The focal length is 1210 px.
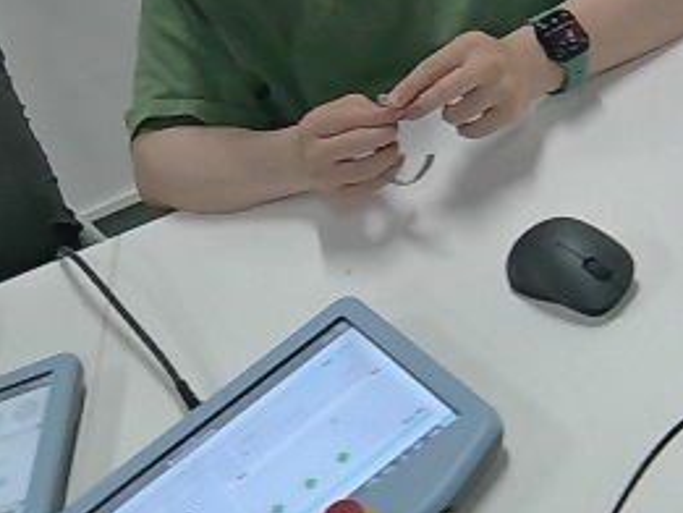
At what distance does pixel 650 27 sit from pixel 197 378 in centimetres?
48.7

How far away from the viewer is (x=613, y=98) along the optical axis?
3.437ft

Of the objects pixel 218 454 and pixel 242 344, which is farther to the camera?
pixel 242 344

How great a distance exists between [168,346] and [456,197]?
27.9 centimetres

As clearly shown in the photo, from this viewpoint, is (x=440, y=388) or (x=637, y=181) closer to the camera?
(x=440, y=388)

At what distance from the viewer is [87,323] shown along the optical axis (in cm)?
112.4

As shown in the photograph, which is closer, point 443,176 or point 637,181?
point 637,181

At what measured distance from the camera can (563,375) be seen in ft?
2.724

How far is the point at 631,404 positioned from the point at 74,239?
0.755 m

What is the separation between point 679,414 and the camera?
2.512ft

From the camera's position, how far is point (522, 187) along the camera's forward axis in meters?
1.010

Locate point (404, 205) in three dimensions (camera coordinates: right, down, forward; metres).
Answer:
(0.054, -0.044, 1.060)

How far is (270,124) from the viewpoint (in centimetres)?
124.4

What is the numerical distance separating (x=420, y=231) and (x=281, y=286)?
129 millimetres

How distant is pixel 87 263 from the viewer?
1.203 metres

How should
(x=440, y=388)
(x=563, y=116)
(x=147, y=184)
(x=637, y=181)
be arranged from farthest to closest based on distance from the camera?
(x=147, y=184) > (x=563, y=116) > (x=637, y=181) > (x=440, y=388)

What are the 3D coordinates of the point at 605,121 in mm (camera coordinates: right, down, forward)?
(220, -112, 1027)

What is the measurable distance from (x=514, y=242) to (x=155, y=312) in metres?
0.354

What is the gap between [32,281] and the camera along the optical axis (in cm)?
122.5

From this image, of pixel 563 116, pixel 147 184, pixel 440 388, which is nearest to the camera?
pixel 440 388

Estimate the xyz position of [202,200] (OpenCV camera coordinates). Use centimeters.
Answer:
(-13.5, -5.4, 117.4)

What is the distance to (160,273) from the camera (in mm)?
1139

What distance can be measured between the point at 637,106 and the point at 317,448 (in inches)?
16.46
